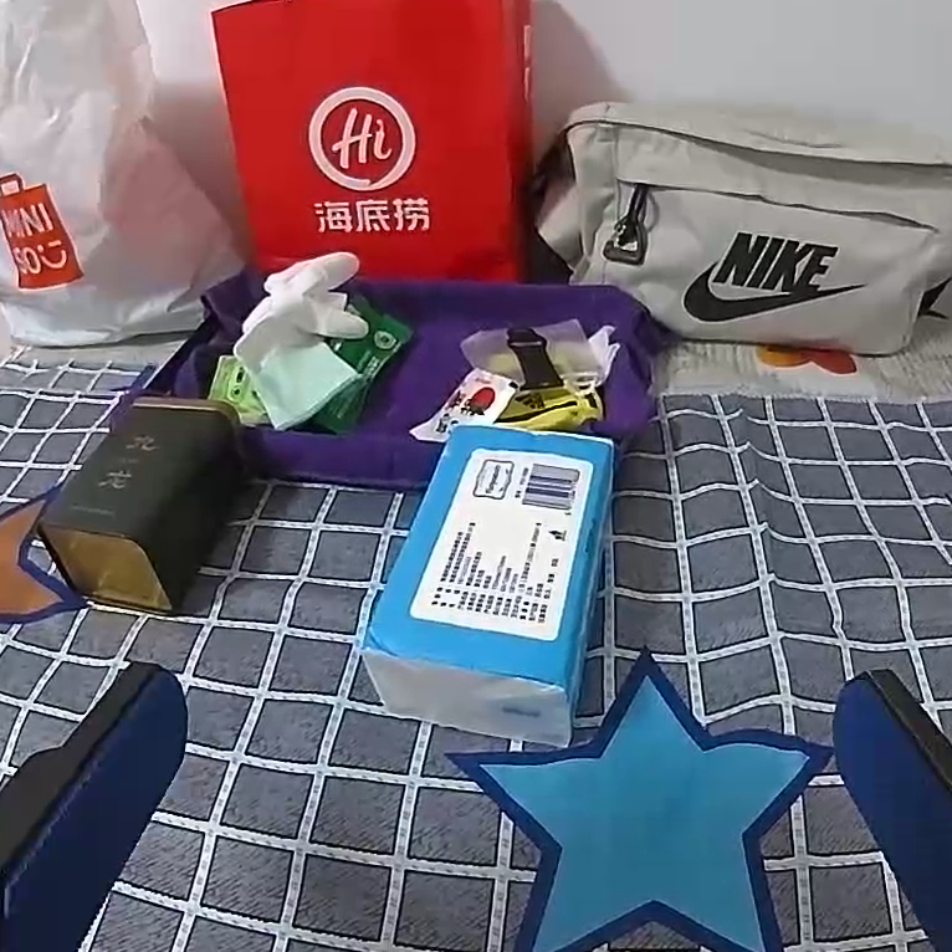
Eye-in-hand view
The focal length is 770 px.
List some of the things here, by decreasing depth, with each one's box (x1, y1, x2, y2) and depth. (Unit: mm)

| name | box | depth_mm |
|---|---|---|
| green packet | [309, 293, 413, 434] | 566 |
| white glove | [234, 252, 367, 372] | 514 |
| green packet | [210, 354, 268, 426] | 501 |
| yellow packet | [496, 384, 604, 431] | 470 |
| purple tray | [152, 271, 670, 490] | 445 |
| dark green box | [39, 396, 247, 613] | 356 |
| blue tissue pack | [362, 425, 615, 747] | 316 |

